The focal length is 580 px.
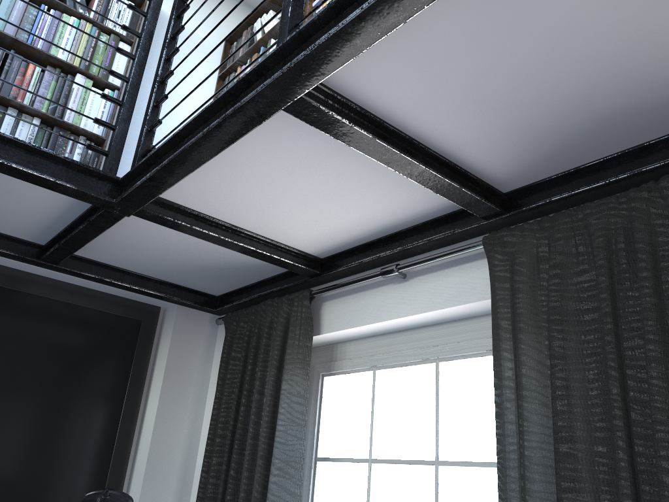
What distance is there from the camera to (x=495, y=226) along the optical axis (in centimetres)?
183

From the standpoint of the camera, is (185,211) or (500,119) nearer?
(500,119)

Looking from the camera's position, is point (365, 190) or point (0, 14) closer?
point (365, 190)

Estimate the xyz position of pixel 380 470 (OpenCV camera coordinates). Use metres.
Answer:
(0.17, 0.88, 2.10)

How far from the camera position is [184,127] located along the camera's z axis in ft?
5.27

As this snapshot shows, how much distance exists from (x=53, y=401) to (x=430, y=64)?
227cm

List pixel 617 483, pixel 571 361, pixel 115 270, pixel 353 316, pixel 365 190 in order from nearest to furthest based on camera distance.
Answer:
pixel 617 483 < pixel 571 361 < pixel 365 190 < pixel 353 316 < pixel 115 270

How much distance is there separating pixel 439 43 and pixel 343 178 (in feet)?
2.10

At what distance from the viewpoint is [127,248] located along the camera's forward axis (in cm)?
250

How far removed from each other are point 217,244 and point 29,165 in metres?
0.69

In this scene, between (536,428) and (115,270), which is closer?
(536,428)

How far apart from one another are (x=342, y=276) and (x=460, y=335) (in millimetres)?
573

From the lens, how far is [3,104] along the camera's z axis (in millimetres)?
2436

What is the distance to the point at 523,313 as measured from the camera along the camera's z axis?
1552 mm

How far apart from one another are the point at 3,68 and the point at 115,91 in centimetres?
47

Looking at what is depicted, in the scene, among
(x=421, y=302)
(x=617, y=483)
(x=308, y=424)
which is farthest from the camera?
(x=308, y=424)

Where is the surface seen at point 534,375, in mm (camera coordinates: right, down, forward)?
(512, 378, 1480)

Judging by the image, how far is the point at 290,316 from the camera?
2448mm

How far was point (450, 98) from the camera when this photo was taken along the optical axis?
1.39 m

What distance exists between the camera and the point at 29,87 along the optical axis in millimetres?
2513

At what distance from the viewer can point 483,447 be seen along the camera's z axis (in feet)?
5.95

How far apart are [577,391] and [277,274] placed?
1526 millimetres

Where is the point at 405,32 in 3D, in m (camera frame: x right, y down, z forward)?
(0.15, -0.40, 1.20)
